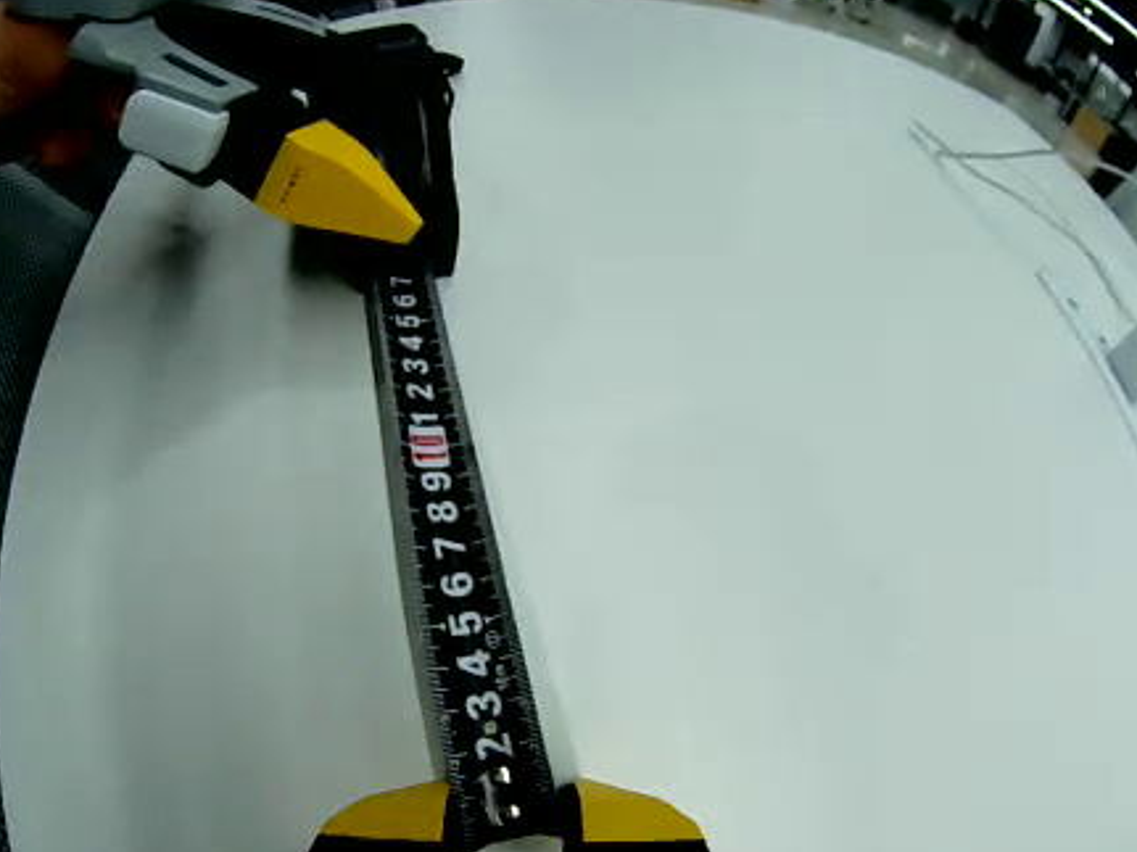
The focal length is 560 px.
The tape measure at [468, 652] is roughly 2.3 centimetres across.
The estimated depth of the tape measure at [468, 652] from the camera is 11.9 centimetres.
